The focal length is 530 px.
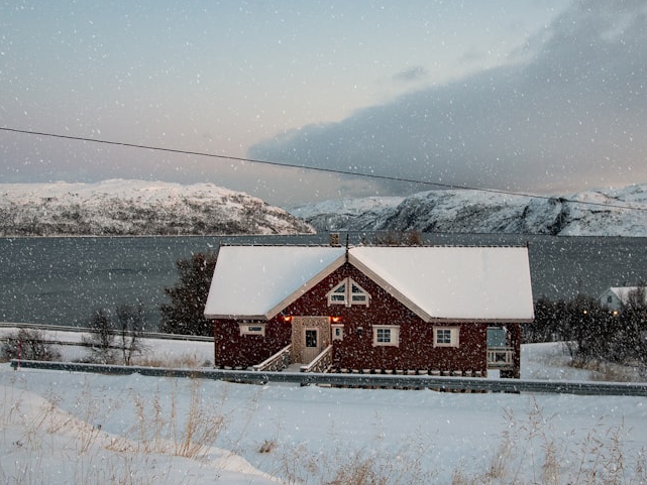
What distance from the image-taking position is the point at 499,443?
30.8ft

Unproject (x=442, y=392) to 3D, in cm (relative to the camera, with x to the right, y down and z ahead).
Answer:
(340, 430, 1466)

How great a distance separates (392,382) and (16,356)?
29.4 meters

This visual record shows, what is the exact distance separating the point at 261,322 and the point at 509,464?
17520 millimetres

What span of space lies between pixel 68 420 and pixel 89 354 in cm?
3463

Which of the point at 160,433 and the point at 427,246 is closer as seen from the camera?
the point at 160,433

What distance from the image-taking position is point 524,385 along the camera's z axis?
1504 cm

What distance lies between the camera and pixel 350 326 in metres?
24.0

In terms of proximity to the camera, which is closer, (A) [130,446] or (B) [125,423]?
(A) [130,446]

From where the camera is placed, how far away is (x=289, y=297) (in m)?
23.6

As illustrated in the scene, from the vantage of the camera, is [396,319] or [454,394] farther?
[396,319]

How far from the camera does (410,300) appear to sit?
22.8 meters

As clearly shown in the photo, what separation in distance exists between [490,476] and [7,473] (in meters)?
6.05

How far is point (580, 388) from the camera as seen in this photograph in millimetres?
14365

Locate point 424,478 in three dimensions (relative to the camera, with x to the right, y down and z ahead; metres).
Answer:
(1.47, 3.43, 7.44)

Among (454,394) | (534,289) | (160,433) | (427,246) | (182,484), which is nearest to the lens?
(182,484)

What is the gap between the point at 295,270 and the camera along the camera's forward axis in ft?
84.8

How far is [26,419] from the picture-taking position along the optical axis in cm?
705

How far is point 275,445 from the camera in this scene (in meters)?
8.90

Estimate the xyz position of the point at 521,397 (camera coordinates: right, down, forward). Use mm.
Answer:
(5617, 4425, 14468)

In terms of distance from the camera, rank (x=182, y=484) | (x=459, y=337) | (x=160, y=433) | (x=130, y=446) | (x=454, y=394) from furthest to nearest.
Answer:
1. (x=459, y=337)
2. (x=454, y=394)
3. (x=160, y=433)
4. (x=130, y=446)
5. (x=182, y=484)

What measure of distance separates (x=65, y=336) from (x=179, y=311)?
35.9 ft

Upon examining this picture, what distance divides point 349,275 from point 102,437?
17.7 m
